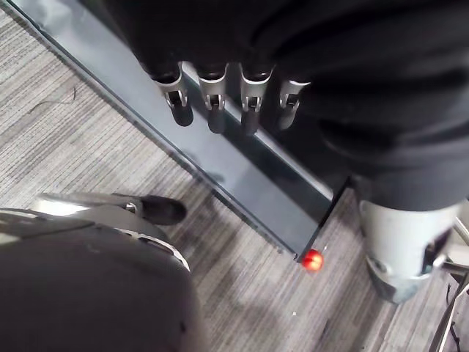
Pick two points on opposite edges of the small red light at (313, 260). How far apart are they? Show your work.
True size ≈ 5.7 cm
Edge pixels: (308, 269), (319, 252)
Size in the image = √((319 - 308)² + (269 - 252)²) = 20 px
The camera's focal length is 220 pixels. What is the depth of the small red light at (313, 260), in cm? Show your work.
Distance from the camera = focal length × true size / size in the image = 220 × 5.7 / 20 = 62.7 cm
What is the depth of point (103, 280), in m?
0.121
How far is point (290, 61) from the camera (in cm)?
6.5
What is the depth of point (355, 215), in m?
0.762
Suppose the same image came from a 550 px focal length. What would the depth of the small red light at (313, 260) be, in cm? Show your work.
Distance from the camera = focal length × true size / size in the image = 550 × 5.7 / 20 = 156.8 cm
